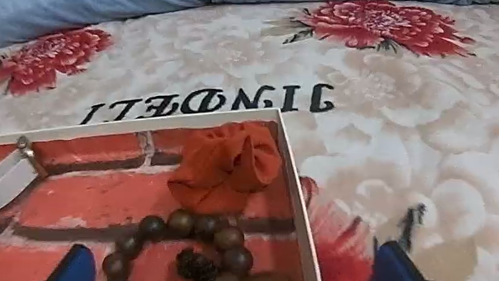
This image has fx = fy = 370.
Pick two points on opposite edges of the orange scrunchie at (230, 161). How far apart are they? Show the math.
Actual span ~ 7.0 cm
Edges: (175, 170), (280, 165)
Span in pixels = sqrt((280 - 175)**2 + (170 - 165)**2) = 105 px
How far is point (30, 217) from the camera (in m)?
0.270
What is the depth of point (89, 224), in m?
0.263
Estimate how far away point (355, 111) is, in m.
0.350
